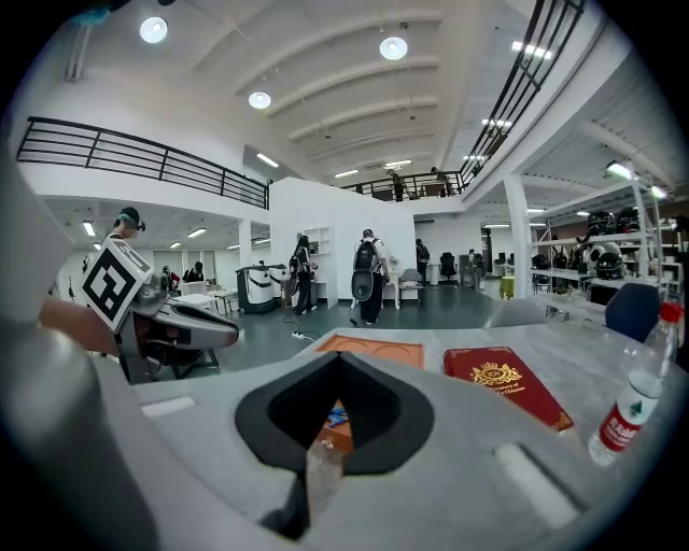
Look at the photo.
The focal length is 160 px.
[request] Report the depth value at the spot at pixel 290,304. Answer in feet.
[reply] 12.2
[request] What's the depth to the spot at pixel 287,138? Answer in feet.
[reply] 15.7
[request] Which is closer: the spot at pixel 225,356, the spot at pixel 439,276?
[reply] spot at pixel 225,356
